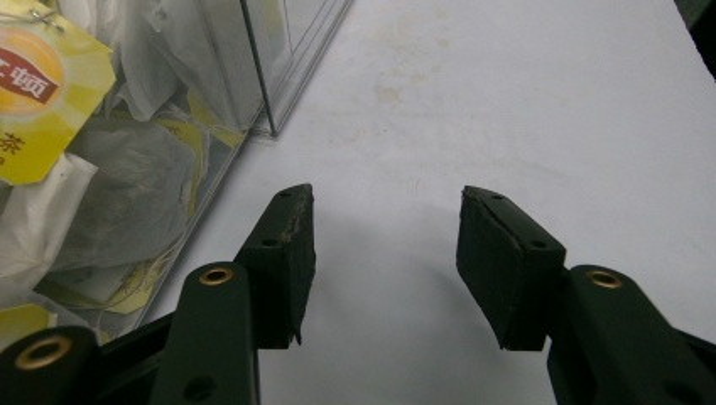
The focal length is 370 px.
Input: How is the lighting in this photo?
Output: The lighting is soft and somewhat dim, with faint shadows.
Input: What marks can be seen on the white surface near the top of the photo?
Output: Faint yellowish-brown stains
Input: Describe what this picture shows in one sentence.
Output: A black two-fingered gripper is open above a white surface, next to a clear plastic container holding tea bags with yellow tags.
Input: Where along the depth axis is pixel (645, 247), counting from the camera (inches)? Number only.
Output: 4.8
Input: Give the depth of the bags near (127, 193) relative to the camera. Give it in inches. Number only.
Output: 3.6
Input: Quick one: pixel (58, 218) nearer the lens than pixel (379, 355)?
Output: yes
